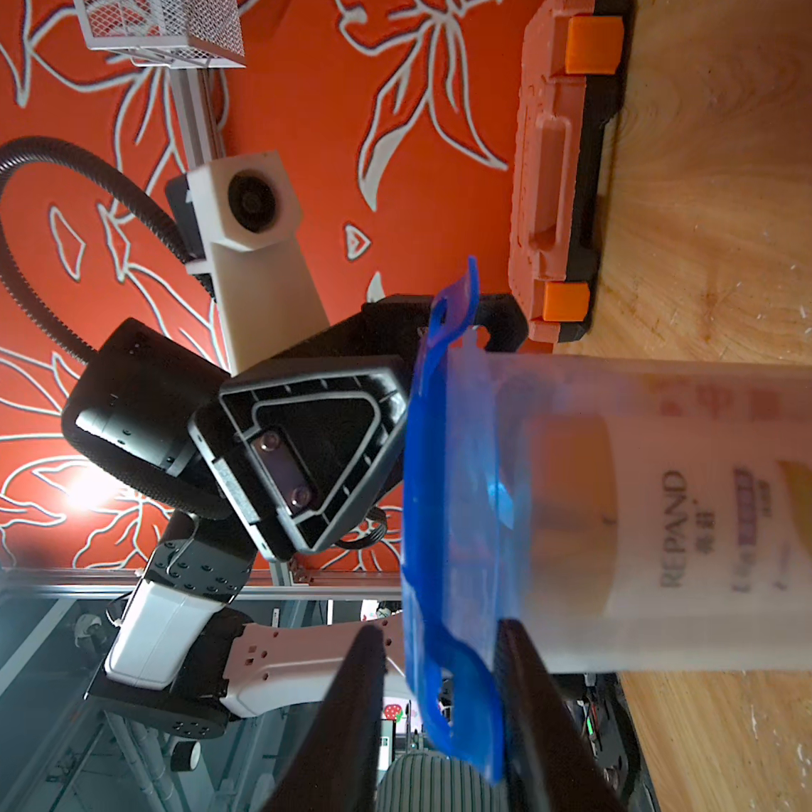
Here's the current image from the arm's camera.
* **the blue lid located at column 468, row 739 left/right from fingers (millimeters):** right: 4
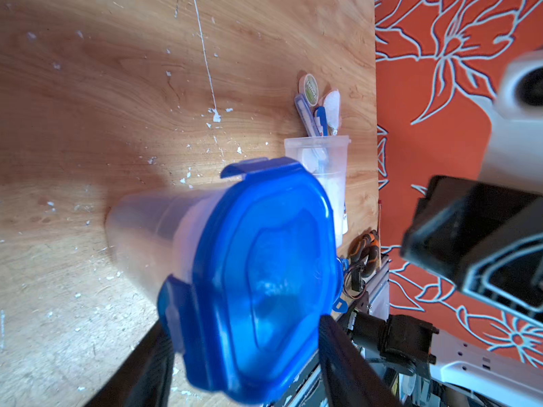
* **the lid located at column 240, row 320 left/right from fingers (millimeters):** left: 4
